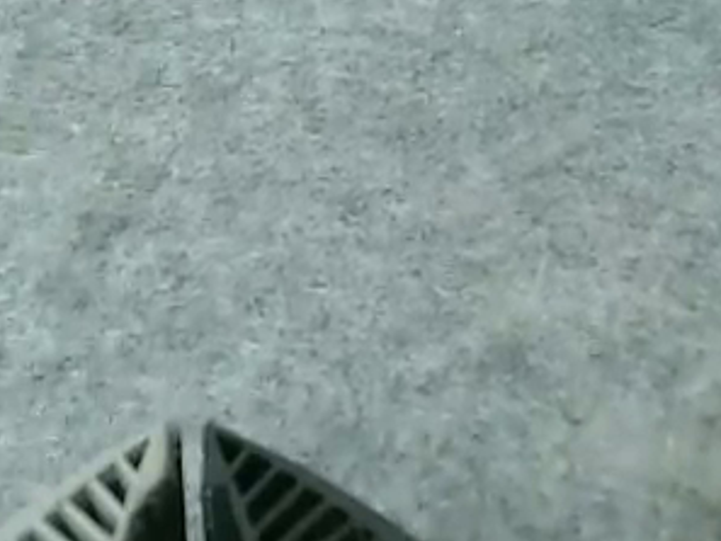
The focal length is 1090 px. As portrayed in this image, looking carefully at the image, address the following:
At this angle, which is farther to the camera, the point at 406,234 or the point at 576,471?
the point at 406,234

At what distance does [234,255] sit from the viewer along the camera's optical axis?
0.218m

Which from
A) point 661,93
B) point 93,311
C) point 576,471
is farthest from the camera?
point 661,93

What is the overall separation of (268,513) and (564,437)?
92 millimetres

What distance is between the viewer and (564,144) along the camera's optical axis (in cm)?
22.9

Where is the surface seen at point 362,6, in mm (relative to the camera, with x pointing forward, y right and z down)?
(254, 0, -61)

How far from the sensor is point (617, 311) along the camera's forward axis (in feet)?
0.681

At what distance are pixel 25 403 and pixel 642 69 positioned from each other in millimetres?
145

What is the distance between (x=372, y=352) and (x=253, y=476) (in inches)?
3.42

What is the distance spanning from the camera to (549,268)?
214 millimetres

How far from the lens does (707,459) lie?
19.1cm

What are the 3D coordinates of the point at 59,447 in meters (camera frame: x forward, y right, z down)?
(0.198, -0.055, 0.033)

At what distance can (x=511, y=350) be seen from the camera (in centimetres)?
20.4

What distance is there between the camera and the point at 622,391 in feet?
0.652

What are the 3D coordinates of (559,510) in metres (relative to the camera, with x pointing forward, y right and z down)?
(0.187, 0.034, 0.041)

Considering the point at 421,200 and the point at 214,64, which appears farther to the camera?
the point at 214,64

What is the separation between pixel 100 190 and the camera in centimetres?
22.9

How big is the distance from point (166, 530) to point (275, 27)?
0.158 m

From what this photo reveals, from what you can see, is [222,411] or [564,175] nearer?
[222,411]

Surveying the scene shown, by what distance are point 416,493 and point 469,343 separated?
3.1 cm

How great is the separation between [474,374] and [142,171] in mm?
84

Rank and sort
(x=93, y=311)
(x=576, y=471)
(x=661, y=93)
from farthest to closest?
(x=661, y=93) → (x=93, y=311) → (x=576, y=471)

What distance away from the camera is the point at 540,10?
0.820 feet
